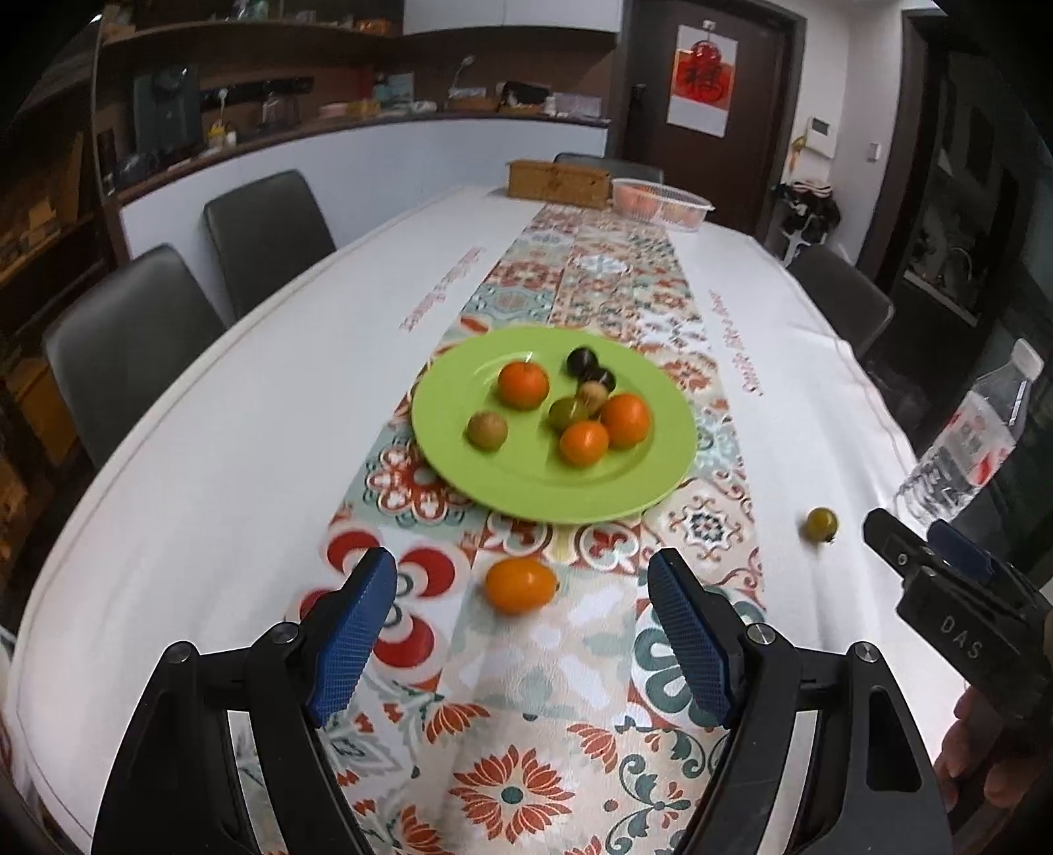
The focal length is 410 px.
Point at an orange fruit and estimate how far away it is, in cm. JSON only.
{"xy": [520, 586], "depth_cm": 19.7}
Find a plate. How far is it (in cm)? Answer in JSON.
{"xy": [461, 461], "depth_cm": 26.4}
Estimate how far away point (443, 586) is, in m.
0.219
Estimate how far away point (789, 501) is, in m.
0.274
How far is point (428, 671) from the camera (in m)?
0.184
